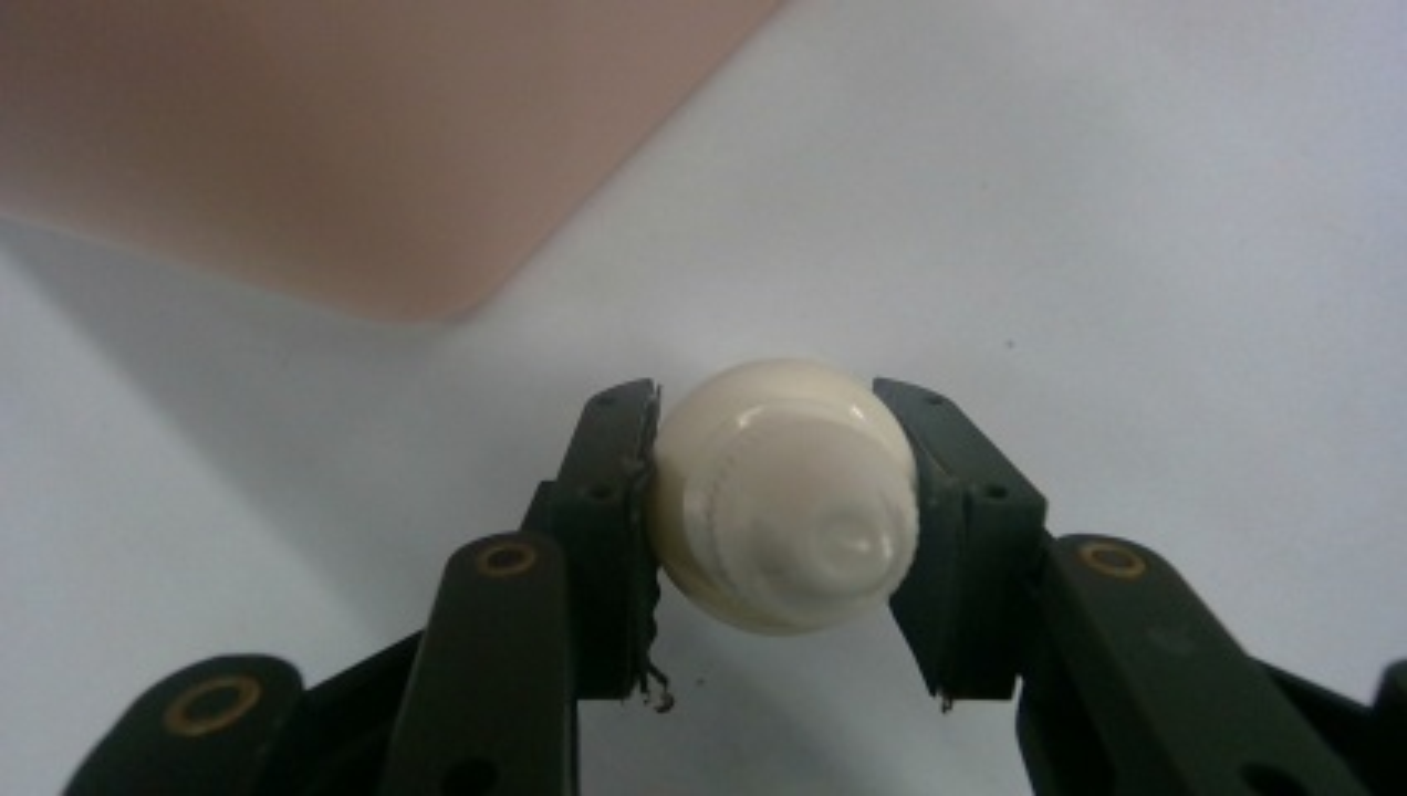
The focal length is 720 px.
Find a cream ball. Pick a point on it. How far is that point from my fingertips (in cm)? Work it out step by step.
Where the fingertips would meet: pixel (759, 439), depth ~ 11.2 cm
Cream ball: pixel (784, 492), depth ~ 7.4 cm
Forward = object depth - fingertip depth = 7.4 - 11.2 = -3.8 cm
Right of the fingertips ~ 0.0 cm
Down from the fingertips ~ 0.3 cm
Straight-line distance = sqrt(forward**2 + right**2 + down**2) = sqrt((-3.8)**2 + 0.0**2 + 0.3**2) = 3.8 cm
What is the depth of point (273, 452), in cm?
13.3
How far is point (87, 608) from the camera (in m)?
0.133
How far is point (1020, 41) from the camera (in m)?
0.134
